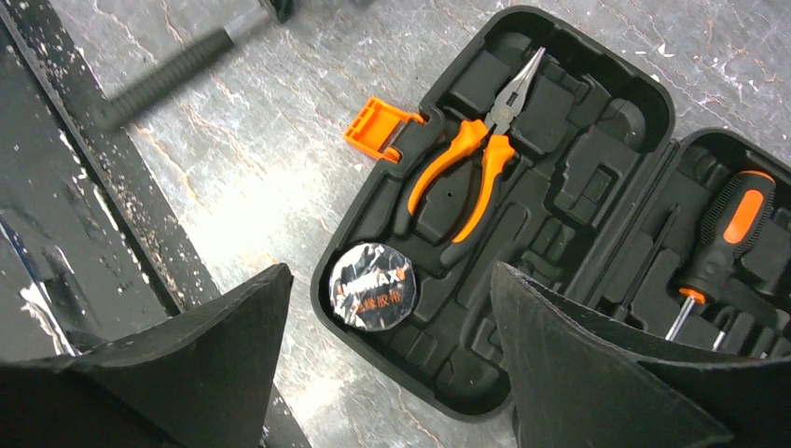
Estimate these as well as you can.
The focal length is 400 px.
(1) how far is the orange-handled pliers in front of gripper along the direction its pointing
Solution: 6.1 inches
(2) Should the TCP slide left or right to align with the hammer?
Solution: left
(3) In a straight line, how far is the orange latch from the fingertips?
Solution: 6.4 inches
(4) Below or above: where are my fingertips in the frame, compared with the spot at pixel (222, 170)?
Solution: below
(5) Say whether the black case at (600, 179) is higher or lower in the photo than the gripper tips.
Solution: higher
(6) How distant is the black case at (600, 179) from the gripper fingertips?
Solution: 7.4 inches
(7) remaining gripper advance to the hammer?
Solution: 7.6 inches
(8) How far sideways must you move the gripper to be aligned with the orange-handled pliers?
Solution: 3.2 inches to the right
